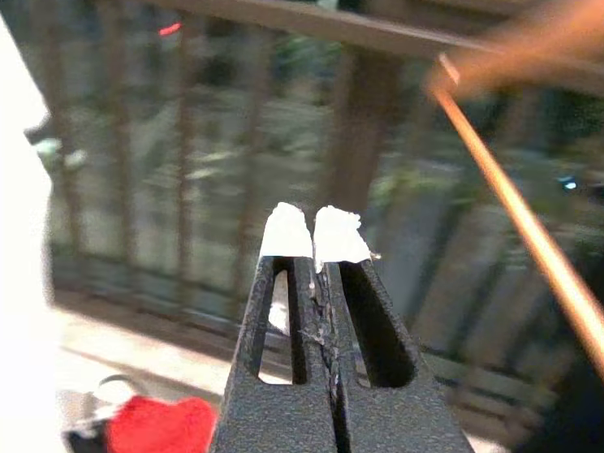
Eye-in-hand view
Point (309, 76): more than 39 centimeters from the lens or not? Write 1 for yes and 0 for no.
1
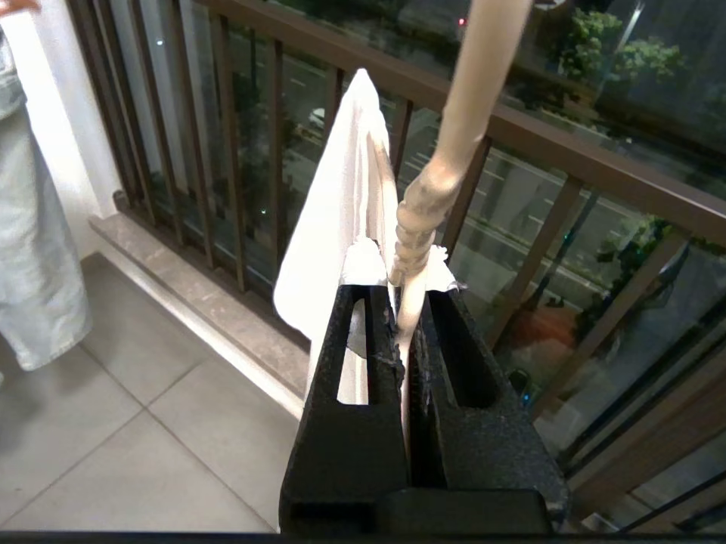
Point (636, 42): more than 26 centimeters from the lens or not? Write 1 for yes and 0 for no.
1
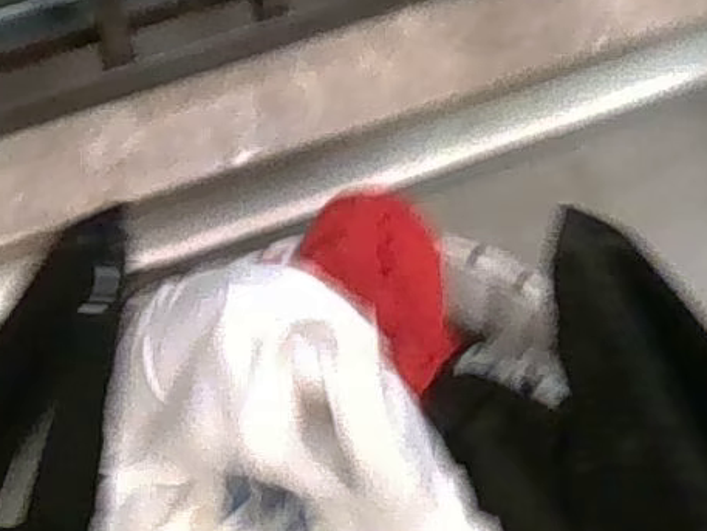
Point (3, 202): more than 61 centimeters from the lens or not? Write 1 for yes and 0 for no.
1
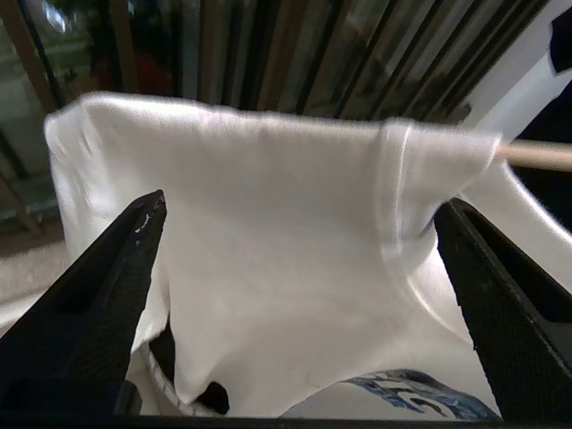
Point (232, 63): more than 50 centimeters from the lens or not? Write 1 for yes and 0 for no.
1
